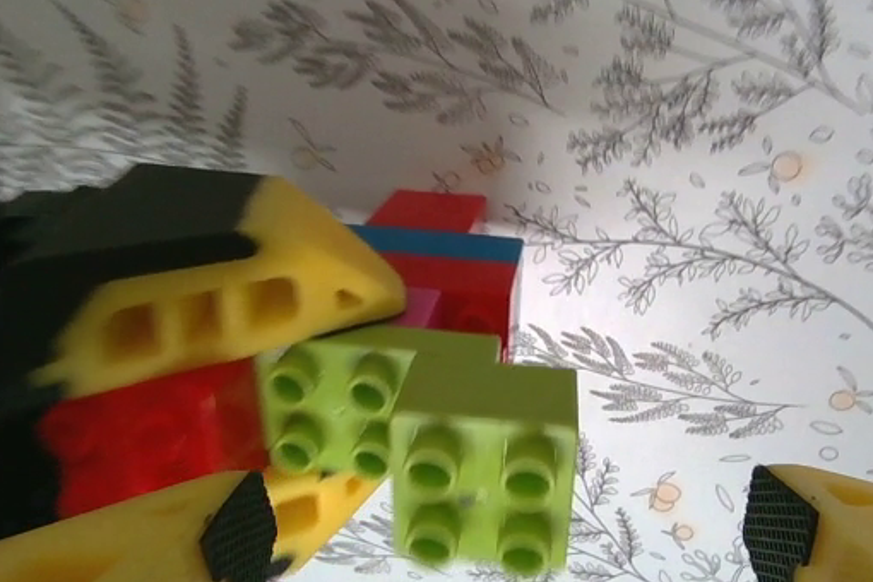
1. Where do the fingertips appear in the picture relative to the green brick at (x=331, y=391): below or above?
below
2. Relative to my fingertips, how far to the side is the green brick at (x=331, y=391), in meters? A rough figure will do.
0.04 m to the left
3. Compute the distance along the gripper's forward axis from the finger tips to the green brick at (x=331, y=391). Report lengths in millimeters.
40 mm
